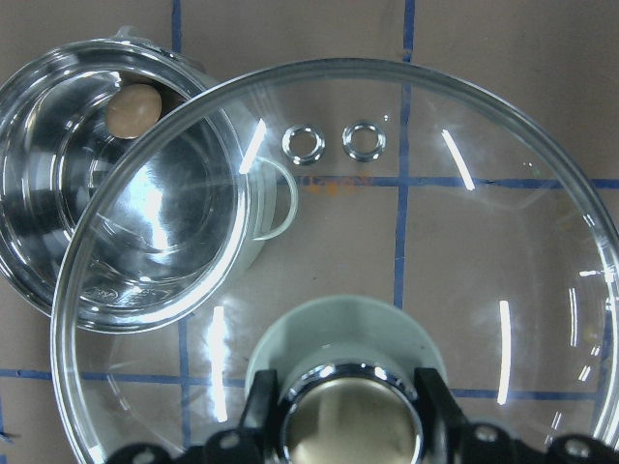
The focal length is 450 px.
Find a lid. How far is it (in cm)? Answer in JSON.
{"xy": [443, 210], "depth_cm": 47.6}
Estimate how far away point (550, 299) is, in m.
0.481
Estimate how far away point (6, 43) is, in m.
0.484
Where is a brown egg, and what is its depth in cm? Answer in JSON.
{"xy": [133, 110], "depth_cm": 41.5}
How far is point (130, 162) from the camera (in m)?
0.187
